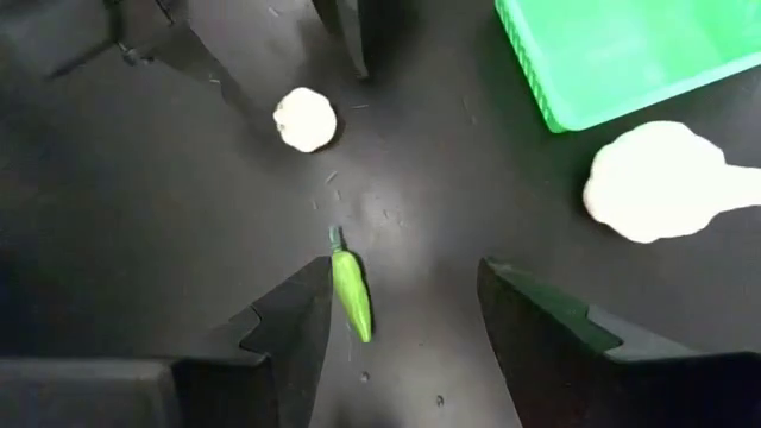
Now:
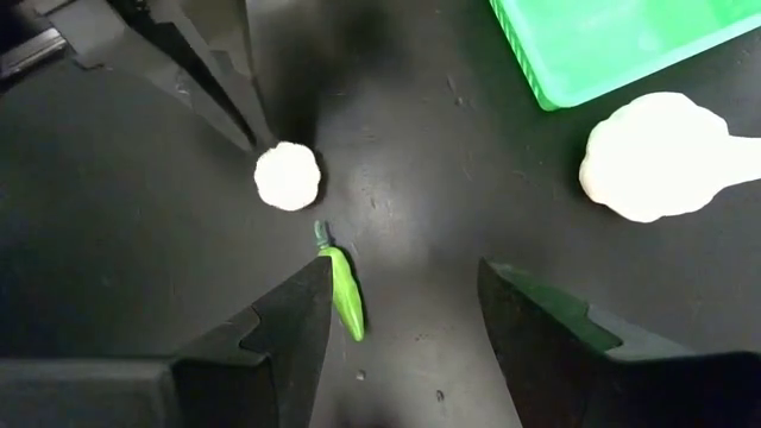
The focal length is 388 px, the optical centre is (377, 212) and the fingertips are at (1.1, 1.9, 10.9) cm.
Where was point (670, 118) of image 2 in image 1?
[669, 145]
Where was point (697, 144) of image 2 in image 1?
[695, 171]
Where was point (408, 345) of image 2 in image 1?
[411, 349]
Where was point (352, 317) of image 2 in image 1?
[360, 320]
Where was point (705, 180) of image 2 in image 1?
[701, 204]
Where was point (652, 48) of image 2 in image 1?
[656, 79]
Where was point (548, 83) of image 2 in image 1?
[558, 107]
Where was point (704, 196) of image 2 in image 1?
[700, 220]
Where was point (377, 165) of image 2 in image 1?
[391, 176]
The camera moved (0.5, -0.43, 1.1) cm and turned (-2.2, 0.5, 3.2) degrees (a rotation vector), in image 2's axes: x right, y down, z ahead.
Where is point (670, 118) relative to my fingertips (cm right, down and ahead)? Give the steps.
Same point in image 1: (669, 145)
Lens distortion: small
Without the rotation = (669, 145) rotated by (2.2, -0.5, -3.2) degrees = (661, 114)
Shift in x = 661 - 670 = -9 px, too small to triangulate
Depth ≈ 16.5 cm
Right of the camera ≈ 12.6 cm
Down from the camera ≈ -4.1 cm
Offset = (right, down, depth) - fingertips = (12.6, -4.1, 16.5) - (1.1, 1.9, 10.9) = (11.5, -6.0, 5.6) cm
Would closing now pinch that exact spot? no
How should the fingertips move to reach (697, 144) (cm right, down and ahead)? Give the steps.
Same point in image 1: (695, 171)
Lens distortion: small
Without the rotation = (695, 171) rotated by (2.2, -0.5, -3.2) degrees = (688, 139)
Shift in x = 688 - 697 = -9 px, too small to triangulate
Depth ≈ 16.2 cm
Right of the camera ≈ 13.6 cm
Down from the camera ≈ -2.9 cm
Offset = (right, down, depth) - fingertips = (13.6, -2.9, 16.2) - (1.1, 1.9, 10.9) = (12.5, -4.8, 5.3) cm
Would closing now pinch that exact spot? no
